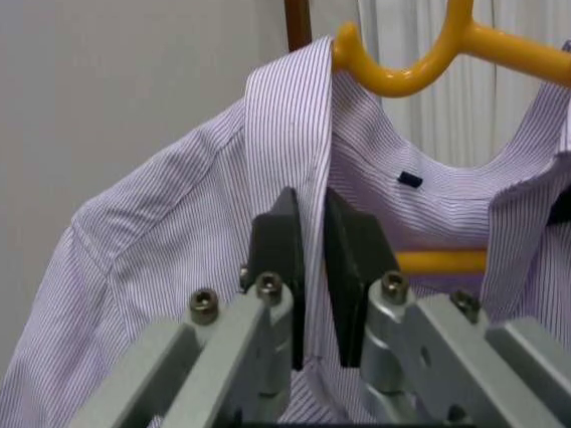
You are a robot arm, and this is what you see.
Which is at a greater distance from the camera, the spot at pixel 28,164 or the shirt at 161,231? Answer: My answer is the spot at pixel 28,164.
Checking: how far is the spot at pixel 112,157 from my camera right now, in inches? Answer: Roughly 19.5 inches from the viewpoint.
From the camera's point of view, is the spot at pixel 343,143 or the spot at pixel 363,285 farther away? Answer: The spot at pixel 343,143, it's more distant.
how far is the shirt at 161,231 from the spot at pixel 28,164 in real life
Use inches. Answer: Approximately 15.0 inches.
At what distance from the camera does the spot at pixel 23,71 appear, in inches? Answer: I'd say 16.5 inches.
